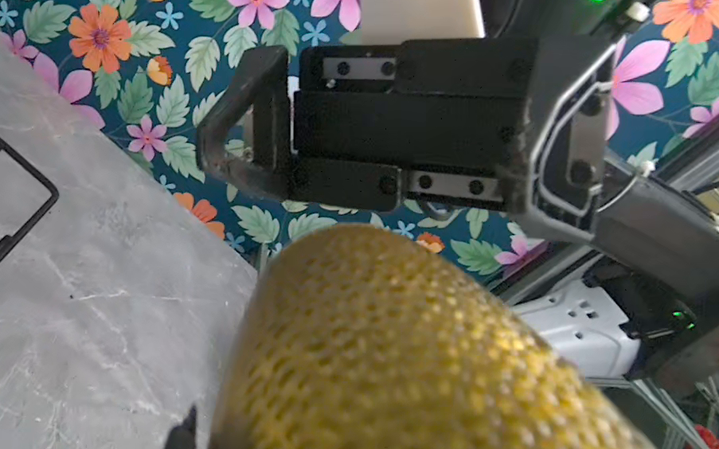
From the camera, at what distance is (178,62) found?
26.00 inches

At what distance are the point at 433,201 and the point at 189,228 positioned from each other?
1.585ft

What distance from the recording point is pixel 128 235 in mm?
551

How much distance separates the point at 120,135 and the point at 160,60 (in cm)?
12.3

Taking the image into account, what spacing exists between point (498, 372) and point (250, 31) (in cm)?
65.0

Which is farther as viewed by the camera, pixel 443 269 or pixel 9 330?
pixel 9 330

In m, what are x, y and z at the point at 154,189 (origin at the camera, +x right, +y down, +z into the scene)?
(-0.262, -0.040, 0.646)

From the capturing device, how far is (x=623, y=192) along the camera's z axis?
14.80 inches

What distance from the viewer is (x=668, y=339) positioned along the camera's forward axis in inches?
19.87

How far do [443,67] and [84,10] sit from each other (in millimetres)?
585

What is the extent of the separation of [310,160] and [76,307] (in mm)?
302

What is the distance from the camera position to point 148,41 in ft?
2.109

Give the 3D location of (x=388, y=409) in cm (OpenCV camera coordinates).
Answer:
(0.2, 2.0, 6.8)

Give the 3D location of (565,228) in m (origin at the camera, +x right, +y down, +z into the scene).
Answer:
(0.066, 0.000, 0.207)

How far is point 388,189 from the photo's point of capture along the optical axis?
240 mm

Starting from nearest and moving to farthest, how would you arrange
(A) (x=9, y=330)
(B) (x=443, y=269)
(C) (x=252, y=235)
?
1. (B) (x=443, y=269)
2. (A) (x=9, y=330)
3. (C) (x=252, y=235)

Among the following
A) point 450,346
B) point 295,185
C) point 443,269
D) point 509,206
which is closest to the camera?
point 450,346

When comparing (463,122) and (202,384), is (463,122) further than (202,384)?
No

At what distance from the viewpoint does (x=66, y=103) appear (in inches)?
23.29

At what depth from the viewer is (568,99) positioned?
0.211 metres

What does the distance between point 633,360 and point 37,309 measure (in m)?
0.477

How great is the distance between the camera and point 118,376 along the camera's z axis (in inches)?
17.03
